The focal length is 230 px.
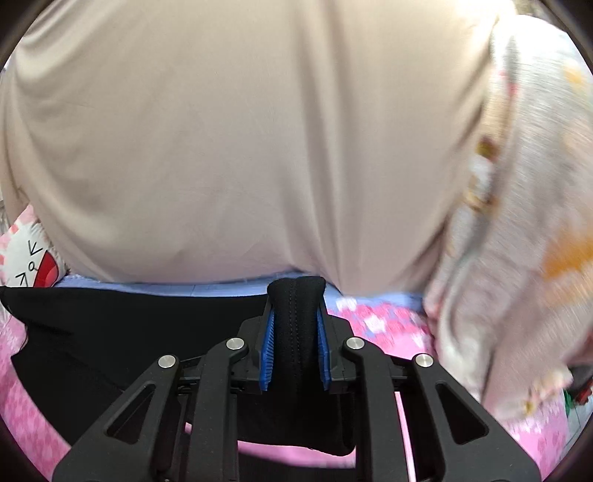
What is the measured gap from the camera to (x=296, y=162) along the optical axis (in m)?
0.319

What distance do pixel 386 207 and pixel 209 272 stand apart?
364 millimetres

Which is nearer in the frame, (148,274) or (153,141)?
(153,141)

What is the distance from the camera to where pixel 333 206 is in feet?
1.156

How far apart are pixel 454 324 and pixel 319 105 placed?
362 mm

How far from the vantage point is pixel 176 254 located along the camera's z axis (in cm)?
41.4

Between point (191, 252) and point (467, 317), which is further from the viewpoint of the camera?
point (191, 252)

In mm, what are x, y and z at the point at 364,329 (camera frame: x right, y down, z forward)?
(114, 143, 351)

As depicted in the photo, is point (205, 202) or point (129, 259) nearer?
point (205, 202)

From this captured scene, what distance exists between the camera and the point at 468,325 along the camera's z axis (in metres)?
0.245

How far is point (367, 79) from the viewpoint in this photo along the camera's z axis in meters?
0.224

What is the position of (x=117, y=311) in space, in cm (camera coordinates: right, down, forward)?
(-37.3, 14.3, 35.3)

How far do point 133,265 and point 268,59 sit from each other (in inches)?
19.72

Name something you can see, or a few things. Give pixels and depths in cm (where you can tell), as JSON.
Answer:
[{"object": "fleecy patterned blanket", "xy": [519, 223]}, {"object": "big beige duvet", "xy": [241, 148], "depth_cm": 30.1}, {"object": "pants", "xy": [130, 326], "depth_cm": 32.6}]

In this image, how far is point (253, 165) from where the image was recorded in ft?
1.050

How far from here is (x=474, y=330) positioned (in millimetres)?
237

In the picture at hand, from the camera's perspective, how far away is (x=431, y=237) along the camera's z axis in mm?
348

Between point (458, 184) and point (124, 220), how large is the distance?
584 millimetres
